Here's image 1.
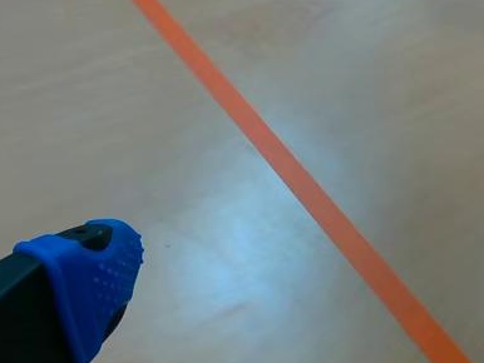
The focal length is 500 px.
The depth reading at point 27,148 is 336 millimeters.
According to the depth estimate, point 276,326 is 269 millimeters from the camera.
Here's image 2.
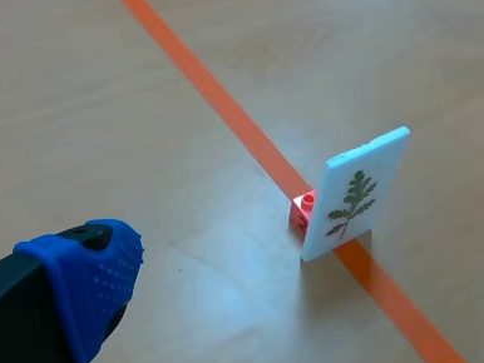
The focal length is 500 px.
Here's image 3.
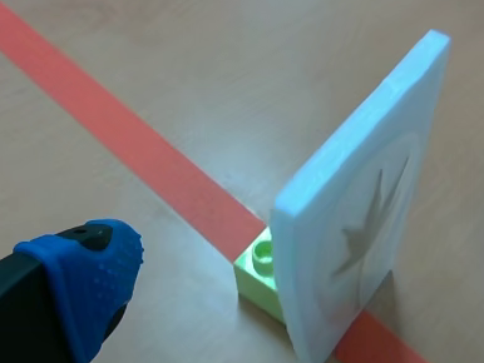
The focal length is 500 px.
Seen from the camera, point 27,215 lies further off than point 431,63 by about 78 millimeters.
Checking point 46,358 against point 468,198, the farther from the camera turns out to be point 468,198.
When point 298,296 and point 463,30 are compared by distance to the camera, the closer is point 298,296.
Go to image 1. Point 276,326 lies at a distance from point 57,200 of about 154 millimeters.
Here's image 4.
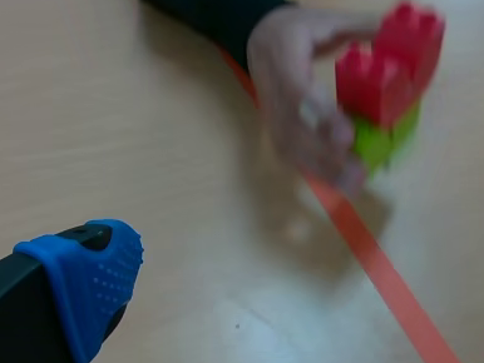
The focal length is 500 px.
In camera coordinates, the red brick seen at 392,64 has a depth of 261 millimeters.
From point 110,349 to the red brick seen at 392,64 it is 216 millimeters.
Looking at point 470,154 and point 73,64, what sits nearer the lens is point 470,154.
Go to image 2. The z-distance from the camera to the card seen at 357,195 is 275 millimeters.
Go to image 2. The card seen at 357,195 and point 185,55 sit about 211 millimeters from each other.
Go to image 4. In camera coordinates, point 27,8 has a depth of 476 millimeters.
